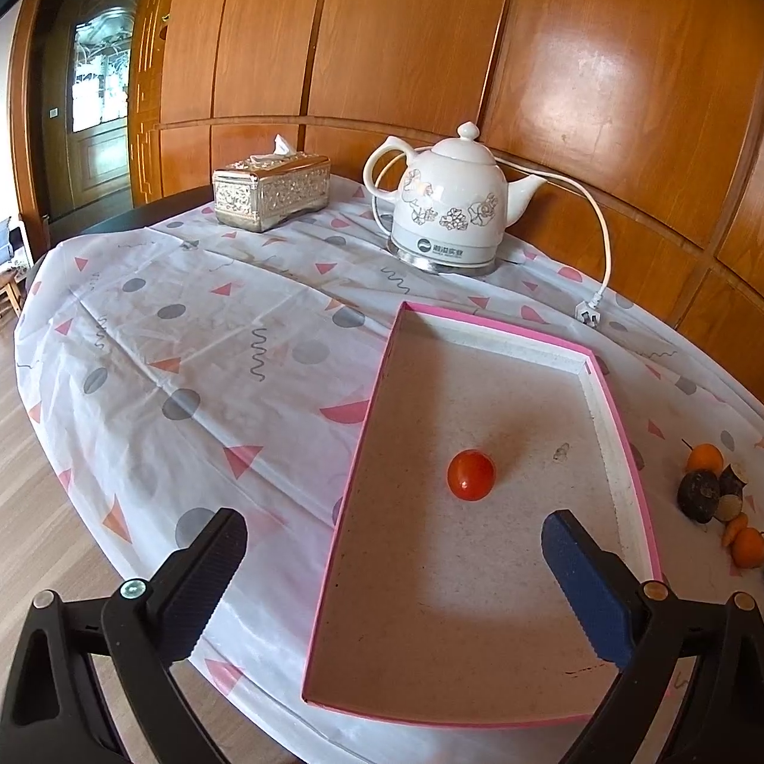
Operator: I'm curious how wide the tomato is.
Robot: 1.1 inches
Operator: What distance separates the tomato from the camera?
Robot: 7.9 inches
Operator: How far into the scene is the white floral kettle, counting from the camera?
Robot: 14.6 inches
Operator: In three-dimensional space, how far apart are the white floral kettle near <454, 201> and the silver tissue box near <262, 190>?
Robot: 10.7 inches
